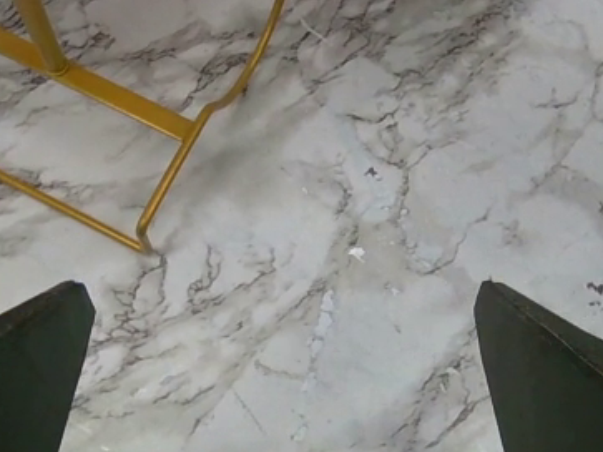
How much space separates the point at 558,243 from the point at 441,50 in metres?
0.132

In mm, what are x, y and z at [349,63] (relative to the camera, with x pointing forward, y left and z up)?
(377, -28, 94)

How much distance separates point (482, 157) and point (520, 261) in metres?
0.063

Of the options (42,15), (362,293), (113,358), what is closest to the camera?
(42,15)

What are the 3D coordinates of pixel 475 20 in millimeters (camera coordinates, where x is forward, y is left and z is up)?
(395, -107, 126)

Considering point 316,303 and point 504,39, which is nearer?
point 316,303

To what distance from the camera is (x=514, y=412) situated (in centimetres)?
12.3

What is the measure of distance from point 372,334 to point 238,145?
124mm

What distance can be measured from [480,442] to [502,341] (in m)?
0.215

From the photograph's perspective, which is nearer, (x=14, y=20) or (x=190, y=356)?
(x=190, y=356)

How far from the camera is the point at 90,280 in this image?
327 mm

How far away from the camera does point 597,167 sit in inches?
14.68

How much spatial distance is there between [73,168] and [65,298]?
0.224m

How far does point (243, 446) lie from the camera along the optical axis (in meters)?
0.312

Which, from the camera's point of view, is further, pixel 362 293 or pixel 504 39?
pixel 504 39

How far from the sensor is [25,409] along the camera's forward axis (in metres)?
0.116

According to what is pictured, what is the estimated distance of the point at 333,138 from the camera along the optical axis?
0.362 m

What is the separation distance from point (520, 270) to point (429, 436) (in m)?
0.102

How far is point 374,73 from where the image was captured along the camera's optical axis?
0.377m

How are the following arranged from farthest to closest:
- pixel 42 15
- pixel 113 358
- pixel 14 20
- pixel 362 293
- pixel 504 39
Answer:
1. pixel 504 39
2. pixel 14 20
3. pixel 362 293
4. pixel 113 358
5. pixel 42 15

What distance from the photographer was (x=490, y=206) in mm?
359

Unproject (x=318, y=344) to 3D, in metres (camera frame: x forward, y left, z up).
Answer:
(0.328, -0.009, -0.060)

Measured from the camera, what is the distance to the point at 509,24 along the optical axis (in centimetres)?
39.6
